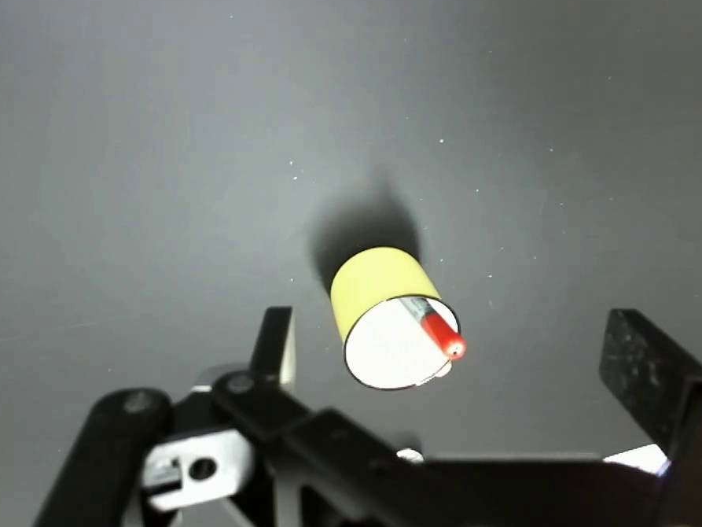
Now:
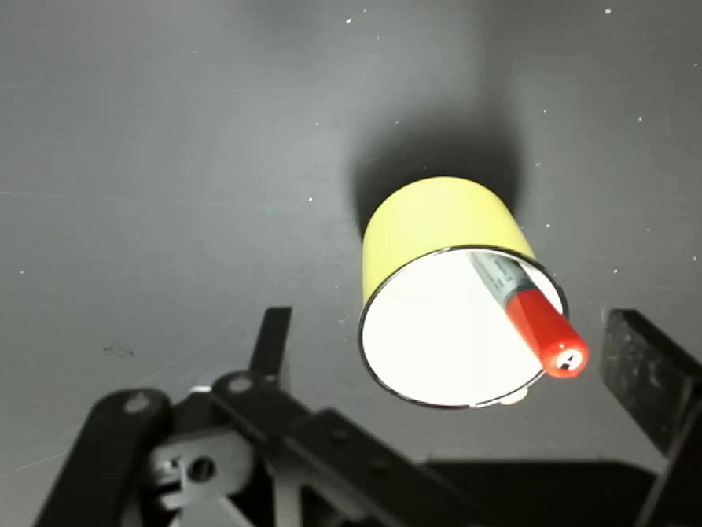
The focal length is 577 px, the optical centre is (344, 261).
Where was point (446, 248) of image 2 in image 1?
[382, 299]
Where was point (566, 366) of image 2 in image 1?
[455, 352]
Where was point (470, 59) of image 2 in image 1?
[371, 180]
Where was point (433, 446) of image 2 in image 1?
[405, 414]
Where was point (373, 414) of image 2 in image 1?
[360, 402]
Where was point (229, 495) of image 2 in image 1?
on the gripper
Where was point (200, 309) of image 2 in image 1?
[231, 362]
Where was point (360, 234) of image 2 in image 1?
[327, 290]
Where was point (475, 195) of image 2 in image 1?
[392, 257]
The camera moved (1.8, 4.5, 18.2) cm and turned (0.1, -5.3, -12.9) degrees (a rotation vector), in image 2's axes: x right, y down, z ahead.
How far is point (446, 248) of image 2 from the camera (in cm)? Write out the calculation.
In image 1: (382, 299)
Lens distortion: small
Corrected for the turn = (382, 299) rotated by (-0.1, 5.3, 12.9) degrees = (426, 314)
Parallax in y = 314 - 248 = 66 px
Pixels from centre = 314 - 261 = 53 px
Depth = (focal length * move down - pixels from centre * move ahead) / parallax = (577 * 4.5 - 53 * 18.2) / 66 = (2596.5 - 964.6) / 66 = 1631.9 / 66 = 24.7 cm
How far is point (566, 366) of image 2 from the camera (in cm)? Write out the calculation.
In image 1: (455, 352)
Lens distortion: small
Corrected for the turn = (455, 352) rotated by (-0.1, 5.3, 12.9) degrees = (487, 384)
Parallax in x = 487 - 566 = -79 px
Pixels from centre = 487 - 344 = 143 px
Depth = (focal length * move right - pixels from centre * move ahead) / parallax = (577 * 1.8 - 143 * 18.2) / (-79) = (1038.6 - 2602.6) / (-79) = -1564 / (-79) = 19.8 cm
